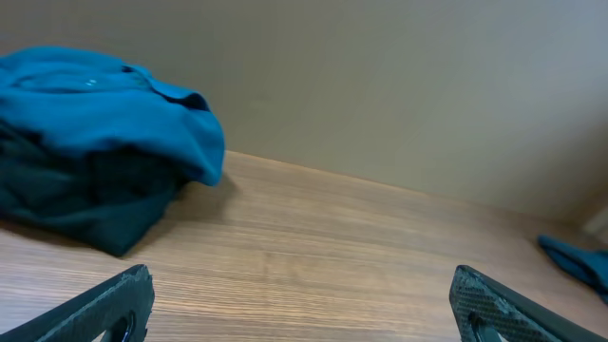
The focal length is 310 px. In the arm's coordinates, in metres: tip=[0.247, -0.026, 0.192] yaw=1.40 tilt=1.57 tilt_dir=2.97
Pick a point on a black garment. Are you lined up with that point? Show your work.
Black garment: at (96, 198)
Going straight down, the gripper lands: below the image
Offset right in the image ≈ -0.181 m
Offset up in the image ≈ 0.207 m
Image right, in the arm's axes = (cos(yaw), sin(yaw)) = (cos(1.40), sin(1.40)) = (0.170, 0.985)
Image up, in the arm's axes = (-sin(yaw), cos(yaw)) = (-0.985, 0.170)
Move = offset right * image right + offset up * image up = -0.181 * (0.170, 0.985) + 0.207 * (-0.985, 0.170) = (-0.235, -0.143) m
Target = tip + move = (0.247, -0.026) + (-0.235, -0.143) = (0.012, -0.169) m
Distance to move = sqrt((-0.235)^2 + (-0.143)^2) = 0.275 m
Lined up (within 0.02 m)? 0.275 >= 0.02, so no
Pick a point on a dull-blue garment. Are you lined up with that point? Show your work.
Dull-blue garment: at (85, 100)
Going straight down, the gripper lands: below the image
Offset right in the image ≈ -0.226 m
Offset up in the image ≈ 0.260 m
Image right, in the arm's axes = (cos(yaw), sin(yaw)) = (cos(1.40), sin(1.40)) = (0.170, 0.985)
Image up, in the arm's axes = (-sin(yaw), cos(yaw)) = (-0.985, 0.170)
Move = offset right * image right + offset up * image up = -0.226 * (0.170, 0.985) + 0.260 * (-0.985, 0.170) = (-0.295, -0.178) m
Target = tip + move = (0.247, -0.026) + (-0.295, -0.178) = (-0.048, -0.204) m
Distance to move = sqrt((-0.295)^2 + (-0.178)^2) = 0.345 m
Lined up (within 0.02 m)? 0.345 >= 0.02, so no
